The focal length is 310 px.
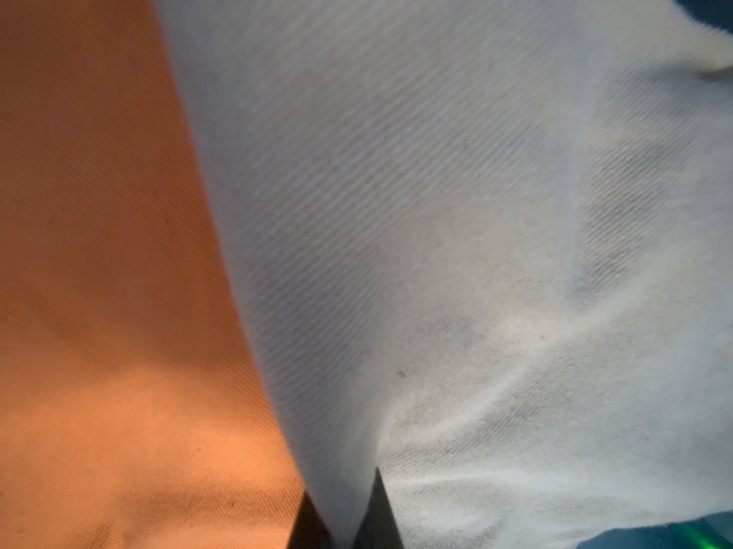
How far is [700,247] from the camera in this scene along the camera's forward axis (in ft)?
0.330

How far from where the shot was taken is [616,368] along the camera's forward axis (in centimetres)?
10.7

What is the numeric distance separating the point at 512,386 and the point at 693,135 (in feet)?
0.268

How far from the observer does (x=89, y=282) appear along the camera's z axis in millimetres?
86

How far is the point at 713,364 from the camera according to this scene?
117 millimetres

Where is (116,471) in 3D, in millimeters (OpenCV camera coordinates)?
(-85, 63, 98)

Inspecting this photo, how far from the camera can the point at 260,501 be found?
10.8 centimetres

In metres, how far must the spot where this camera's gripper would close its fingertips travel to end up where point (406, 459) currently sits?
0.018

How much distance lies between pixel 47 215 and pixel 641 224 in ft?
0.535

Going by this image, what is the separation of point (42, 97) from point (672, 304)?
0.619 ft

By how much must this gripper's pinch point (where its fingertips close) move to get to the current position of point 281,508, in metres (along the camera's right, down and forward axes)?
(-0.027, 0.028, 0.017)

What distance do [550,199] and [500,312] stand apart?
1.19 inches

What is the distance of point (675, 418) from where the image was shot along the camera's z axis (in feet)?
0.394

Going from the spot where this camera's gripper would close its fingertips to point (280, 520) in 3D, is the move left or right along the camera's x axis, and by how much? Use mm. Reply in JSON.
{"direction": "left", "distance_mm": 28}

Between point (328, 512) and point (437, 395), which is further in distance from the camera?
point (437, 395)

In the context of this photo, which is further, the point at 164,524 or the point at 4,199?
the point at 164,524

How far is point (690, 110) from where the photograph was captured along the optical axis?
0.289 ft

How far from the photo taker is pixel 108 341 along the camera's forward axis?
89 mm

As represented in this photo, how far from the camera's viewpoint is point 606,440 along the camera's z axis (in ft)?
0.376

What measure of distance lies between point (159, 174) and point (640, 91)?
0.416ft

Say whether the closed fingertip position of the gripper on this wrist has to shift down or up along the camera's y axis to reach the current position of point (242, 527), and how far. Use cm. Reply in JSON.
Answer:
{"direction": "down", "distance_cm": 3.5}

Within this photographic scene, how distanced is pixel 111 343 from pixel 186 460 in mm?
44

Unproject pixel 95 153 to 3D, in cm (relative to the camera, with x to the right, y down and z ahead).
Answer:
(-7.1, -3.0, 7.8)

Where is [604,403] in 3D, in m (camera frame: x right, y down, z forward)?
(0.082, 0.042, 0.109)
